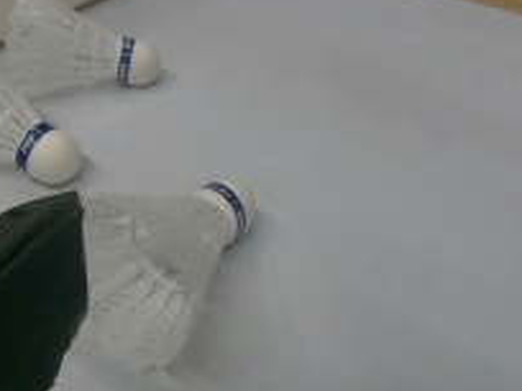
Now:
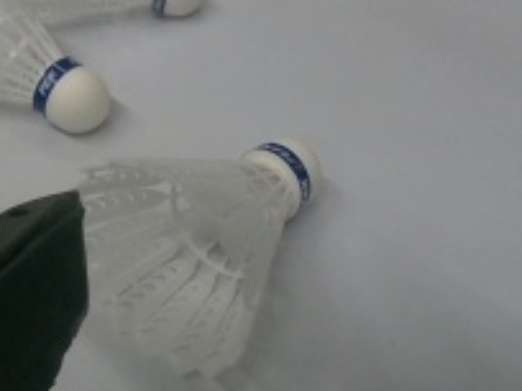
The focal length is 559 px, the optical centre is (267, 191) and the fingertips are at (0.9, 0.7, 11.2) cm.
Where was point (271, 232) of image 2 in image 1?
[211, 253]
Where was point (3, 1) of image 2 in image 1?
out of view
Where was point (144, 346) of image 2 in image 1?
[111, 350]
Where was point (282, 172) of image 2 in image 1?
[221, 205]
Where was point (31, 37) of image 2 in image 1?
[15, 106]
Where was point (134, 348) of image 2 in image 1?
[102, 353]
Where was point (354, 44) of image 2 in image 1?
[290, 103]
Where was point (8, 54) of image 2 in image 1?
out of view
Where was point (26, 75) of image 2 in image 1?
[10, 138]
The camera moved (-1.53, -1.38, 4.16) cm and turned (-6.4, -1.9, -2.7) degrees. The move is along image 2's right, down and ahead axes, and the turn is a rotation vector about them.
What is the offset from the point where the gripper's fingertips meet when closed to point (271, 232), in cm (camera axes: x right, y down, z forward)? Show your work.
Match in image 1: (211, 253)
Lens distortion: small
With the camera's turn undone = (211, 253) rotated by (6.4, 1.9, 2.7) degrees = (229, 188)
Parallax in y = 188 - 232 = -44 px
Pixels from centre = 188 - 191 = -3 px
Depth = (focal length * move down - pixels from centre * move ahead) / parallax = (559 * (-1.38) - (-3) * 4.16) / (-44) = (-771.42 - (-12.48)) / (-44) = -758.94 / (-44) = 17.2 cm
Right of the camera = (x - centre x) * depth / focal length = (271 - 267) * 17.2 / 559 = 0.1 cm
Down from the camera = (y - centre y) * depth / focal length = (232 - 191) * 17.2 / 559 = 1.3 cm
From the fingertips = (right, down, depth) - fingertips = (0.1, 1.3, 17.2) - (0.9, 0.7, 11.2) = (-0.8, 0.6, 6.0) cm
Between the fingers? no
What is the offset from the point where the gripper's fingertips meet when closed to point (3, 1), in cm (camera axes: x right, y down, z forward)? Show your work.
Match in image 1: out of view, so can't triangulate
Estimated depth ≈ 21.1 cm
Right of the camera = (x - centre x) * depth / focal length = (3 - 267) * 21.1 / 559 = -10.0 cm
Down from the camera = (y - centre y) * depth / focal length = (1 - 191) * 21.1 / 559 = -7.2 cm
From the fingertips = (right, down, depth) - fingertips = (-10.0, -7.2, 21.1) - (0.9, 0.7, 11.2) = (-10.9, -7.9, 9.9) cm
Between the fingers? no
